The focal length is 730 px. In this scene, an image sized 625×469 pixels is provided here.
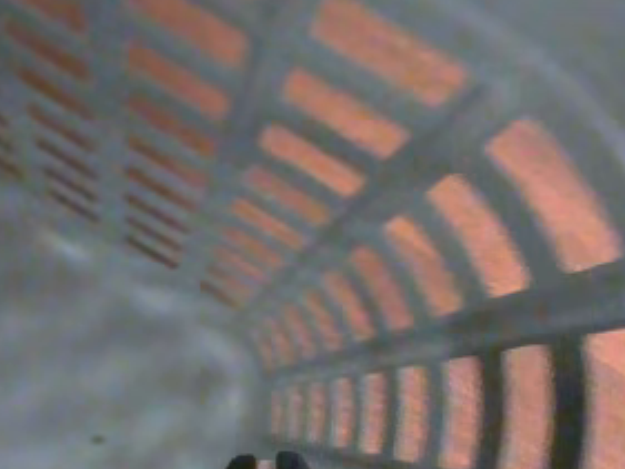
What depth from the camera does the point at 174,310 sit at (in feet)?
1.003

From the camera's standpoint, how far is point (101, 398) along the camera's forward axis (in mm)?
290

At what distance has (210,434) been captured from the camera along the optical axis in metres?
0.296

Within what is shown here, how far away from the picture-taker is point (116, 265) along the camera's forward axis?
0.304m

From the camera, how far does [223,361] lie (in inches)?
11.96

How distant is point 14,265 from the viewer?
11.61 inches

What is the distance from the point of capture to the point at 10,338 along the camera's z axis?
0.942 ft

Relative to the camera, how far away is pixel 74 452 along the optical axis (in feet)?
0.928
